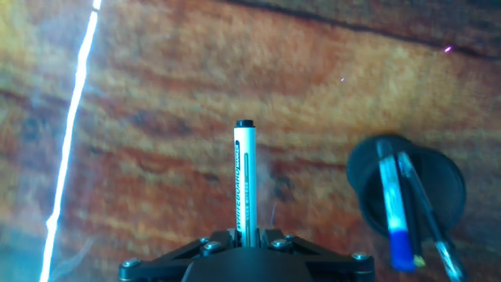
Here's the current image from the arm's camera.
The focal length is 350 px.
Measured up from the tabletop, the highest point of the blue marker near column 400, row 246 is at thirteen centimetres.
